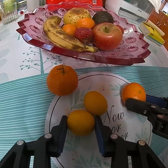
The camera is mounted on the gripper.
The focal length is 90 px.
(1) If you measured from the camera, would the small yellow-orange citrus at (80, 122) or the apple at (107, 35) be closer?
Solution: the small yellow-orange citrus
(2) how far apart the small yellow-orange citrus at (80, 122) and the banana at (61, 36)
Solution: 14 centimetres
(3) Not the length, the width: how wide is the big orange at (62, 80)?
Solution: 4 centimetres
